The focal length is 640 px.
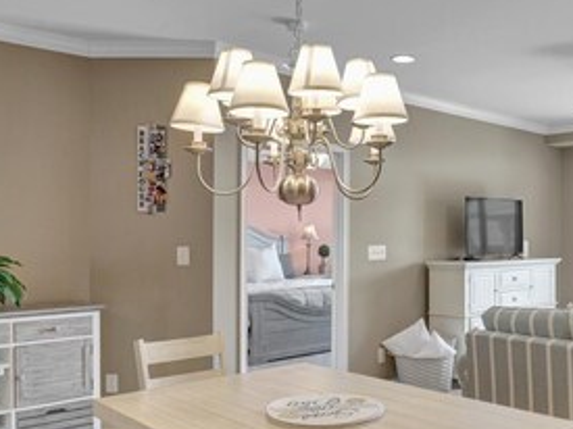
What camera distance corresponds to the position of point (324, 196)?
313 inches

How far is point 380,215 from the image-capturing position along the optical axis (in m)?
5.43

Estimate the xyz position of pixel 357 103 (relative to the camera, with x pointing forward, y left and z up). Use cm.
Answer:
(207, -24, 36)

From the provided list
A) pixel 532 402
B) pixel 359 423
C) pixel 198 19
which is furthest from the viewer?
pixel 198 19

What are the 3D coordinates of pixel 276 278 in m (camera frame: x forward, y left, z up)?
(7.17, 0.08, -0.70)

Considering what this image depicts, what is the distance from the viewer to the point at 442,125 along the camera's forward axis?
593 centimetres

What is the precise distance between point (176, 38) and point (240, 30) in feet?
1.48

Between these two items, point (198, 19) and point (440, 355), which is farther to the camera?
point (440, 355)

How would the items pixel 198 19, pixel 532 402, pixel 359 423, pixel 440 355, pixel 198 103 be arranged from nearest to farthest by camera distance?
pixel 359 423 → pixel 198 103 → pixel 532 402 → pixel 198 19 → pixel 440 355

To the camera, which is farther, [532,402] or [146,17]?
[146,17]

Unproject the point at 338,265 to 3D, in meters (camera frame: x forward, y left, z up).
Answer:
(5.16, -0.44, -0.41)

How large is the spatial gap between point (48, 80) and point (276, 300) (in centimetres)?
268

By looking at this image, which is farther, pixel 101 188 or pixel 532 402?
pixel 101 188

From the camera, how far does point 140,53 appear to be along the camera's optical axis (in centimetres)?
441

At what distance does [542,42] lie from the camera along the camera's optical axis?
3.98 m

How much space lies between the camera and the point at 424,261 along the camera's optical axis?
5.77m

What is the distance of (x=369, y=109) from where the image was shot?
2012mm

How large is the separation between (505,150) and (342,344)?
2.90 m

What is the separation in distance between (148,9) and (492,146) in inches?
156

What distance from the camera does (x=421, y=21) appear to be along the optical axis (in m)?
3.70

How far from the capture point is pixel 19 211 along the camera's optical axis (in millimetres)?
4237

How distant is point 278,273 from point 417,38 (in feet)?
12.5

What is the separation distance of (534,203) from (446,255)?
162 centimetres
